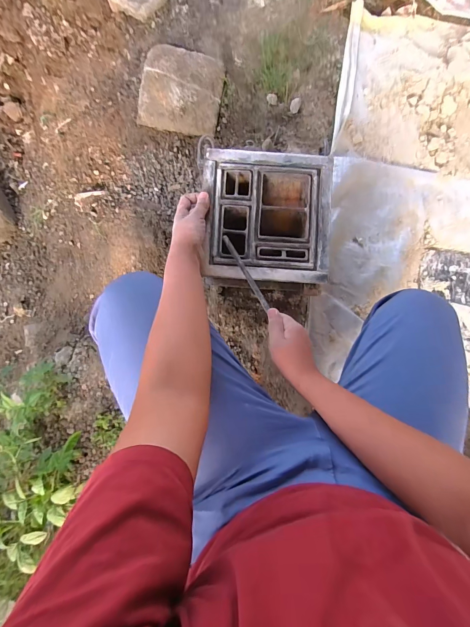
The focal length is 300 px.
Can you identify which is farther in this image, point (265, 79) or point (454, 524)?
point (265, 79)

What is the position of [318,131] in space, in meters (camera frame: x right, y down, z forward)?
(0.222, -0.482, 0.808)

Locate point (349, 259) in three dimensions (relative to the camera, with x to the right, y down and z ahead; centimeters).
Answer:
(29.5, -13.7, 78.3)

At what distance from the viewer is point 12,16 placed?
2.878ft

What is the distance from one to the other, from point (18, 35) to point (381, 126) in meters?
1.066

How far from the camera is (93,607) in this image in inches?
6.38

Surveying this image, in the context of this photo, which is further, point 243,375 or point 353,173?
point 353,173

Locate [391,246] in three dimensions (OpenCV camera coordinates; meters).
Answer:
(0.402, -0.172, 0.781)

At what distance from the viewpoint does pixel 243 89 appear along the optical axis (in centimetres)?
80.7

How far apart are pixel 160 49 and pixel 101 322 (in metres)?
0.721

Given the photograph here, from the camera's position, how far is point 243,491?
0.388 metres

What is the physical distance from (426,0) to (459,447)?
1.132 m

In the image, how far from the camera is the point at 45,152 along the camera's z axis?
89.7 centimetres

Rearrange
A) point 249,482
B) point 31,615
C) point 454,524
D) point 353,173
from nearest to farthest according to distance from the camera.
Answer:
point 31,615
point 454,524
point 249,482
point 353,173

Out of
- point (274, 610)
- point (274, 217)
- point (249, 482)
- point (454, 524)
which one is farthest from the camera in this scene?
point (274, 217)

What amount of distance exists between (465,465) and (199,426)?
0.290m

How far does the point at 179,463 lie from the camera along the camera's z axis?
26.5 centimetres

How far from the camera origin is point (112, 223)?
0.780 m

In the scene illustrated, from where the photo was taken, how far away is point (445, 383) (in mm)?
489

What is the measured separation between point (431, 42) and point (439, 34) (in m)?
0.050

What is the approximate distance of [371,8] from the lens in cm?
86.0

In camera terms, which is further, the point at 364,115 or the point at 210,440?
the point at 364,115

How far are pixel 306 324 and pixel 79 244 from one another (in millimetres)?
628
